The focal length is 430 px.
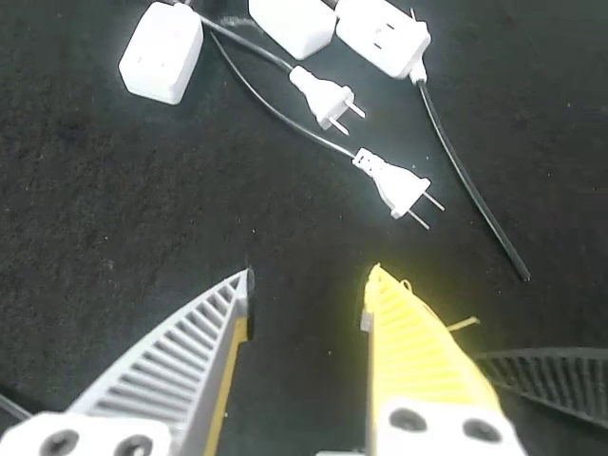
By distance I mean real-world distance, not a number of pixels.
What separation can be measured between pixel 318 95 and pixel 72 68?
0.13 m

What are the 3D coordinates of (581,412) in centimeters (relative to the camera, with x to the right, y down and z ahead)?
(7.6, 5.0, 11.3)

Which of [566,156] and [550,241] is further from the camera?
[566,156]

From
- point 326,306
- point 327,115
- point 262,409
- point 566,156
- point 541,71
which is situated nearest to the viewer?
point 262,409

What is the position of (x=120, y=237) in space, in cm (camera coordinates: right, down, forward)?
(-7.9, 0.7, 19.7)

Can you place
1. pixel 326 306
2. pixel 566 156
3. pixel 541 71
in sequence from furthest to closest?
pixel 541 71, pixel 566 156, pixel 326 306

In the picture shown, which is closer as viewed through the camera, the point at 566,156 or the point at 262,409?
the point at 262,409

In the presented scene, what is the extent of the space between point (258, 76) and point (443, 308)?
15.7 centimetres

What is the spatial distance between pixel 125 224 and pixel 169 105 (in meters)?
0.07

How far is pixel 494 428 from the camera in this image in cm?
6.9

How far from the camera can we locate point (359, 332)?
196 millimetres

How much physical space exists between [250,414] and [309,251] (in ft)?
0.25

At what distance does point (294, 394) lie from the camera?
7.20 inches

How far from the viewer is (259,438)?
0.574 feet

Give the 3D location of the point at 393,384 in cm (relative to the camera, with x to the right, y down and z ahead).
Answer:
(2.0, 3.2, 8.4)

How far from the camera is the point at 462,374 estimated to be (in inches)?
3.12

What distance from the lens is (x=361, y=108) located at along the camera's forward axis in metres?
0.25

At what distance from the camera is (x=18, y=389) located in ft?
0.55

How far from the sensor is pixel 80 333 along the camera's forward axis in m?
0.18

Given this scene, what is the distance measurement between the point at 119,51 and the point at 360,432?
225mm

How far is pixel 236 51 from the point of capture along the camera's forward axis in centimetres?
24.8

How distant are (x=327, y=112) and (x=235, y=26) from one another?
0.269ft
